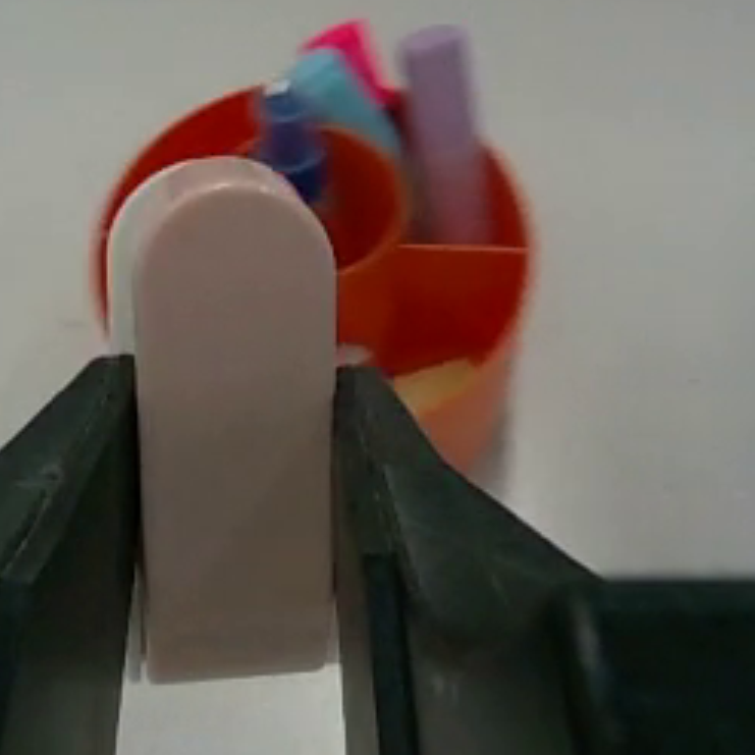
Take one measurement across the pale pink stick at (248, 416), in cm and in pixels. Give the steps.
Real size ~ 2.1 cm
Opposite edges: (138, 421), (331, 414)
Apparent size = sqrt((331 - 138)**2 + (421 - 414)**2) = 193 px
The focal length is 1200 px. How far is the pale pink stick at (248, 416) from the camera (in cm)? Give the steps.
Depth = focal length * real size / apparent size = 1200 * 2.1 / 193 = 13.1 cm
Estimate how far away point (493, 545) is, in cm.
8.8
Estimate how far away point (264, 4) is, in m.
0.60
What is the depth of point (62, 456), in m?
0.11
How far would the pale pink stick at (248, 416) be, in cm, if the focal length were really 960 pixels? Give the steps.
Depth = focal length * real size / apparent size = 960 * 2.1 / 193 = 10.4 cm
